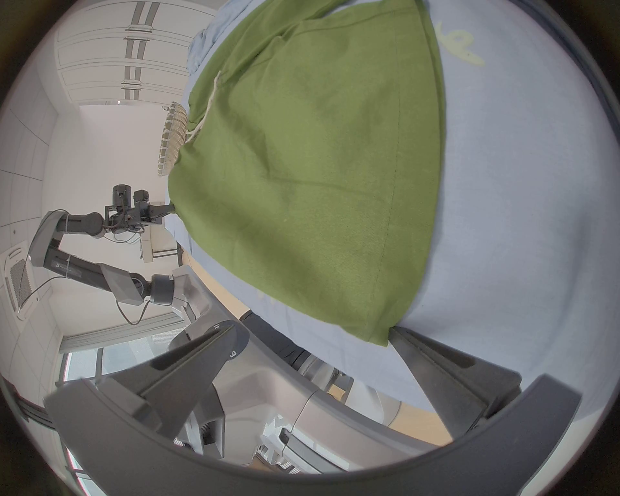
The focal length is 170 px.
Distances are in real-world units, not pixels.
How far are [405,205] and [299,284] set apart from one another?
0.280ft

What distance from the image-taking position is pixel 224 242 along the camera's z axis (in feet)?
0.519

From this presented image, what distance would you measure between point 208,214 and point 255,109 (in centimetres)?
13.1

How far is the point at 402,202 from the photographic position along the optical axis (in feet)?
0.237

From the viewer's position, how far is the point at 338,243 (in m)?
0.103

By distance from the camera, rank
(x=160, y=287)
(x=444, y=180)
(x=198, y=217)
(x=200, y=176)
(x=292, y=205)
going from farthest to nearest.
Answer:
(x=160, y=287)
(x=200, y=176)
(x=198, y=217)
(x=292, y=205)
(x=444, y=180)

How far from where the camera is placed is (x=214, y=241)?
16.9cm

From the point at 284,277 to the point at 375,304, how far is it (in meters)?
0.067

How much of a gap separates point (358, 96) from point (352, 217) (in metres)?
0.075

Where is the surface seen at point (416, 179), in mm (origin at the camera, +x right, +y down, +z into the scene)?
(48, -31, 65)

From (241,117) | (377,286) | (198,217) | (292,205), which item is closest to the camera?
(377,286)

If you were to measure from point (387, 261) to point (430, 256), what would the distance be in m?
0.023

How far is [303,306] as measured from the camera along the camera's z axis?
116 mm

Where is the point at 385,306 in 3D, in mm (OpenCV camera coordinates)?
(43, 33, 87)

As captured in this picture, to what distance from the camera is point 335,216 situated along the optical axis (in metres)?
0.102

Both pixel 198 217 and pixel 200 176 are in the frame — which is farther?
pixel 200 176

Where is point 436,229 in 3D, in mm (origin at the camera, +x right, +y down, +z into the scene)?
(59, -9, 67)

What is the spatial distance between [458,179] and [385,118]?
48 millimetres

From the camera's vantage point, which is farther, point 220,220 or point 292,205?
point 220,220

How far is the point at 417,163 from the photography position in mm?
64

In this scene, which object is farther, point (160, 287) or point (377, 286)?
point (160, 287)

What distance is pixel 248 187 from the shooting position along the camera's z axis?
151mm

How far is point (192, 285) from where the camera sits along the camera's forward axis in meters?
0.366
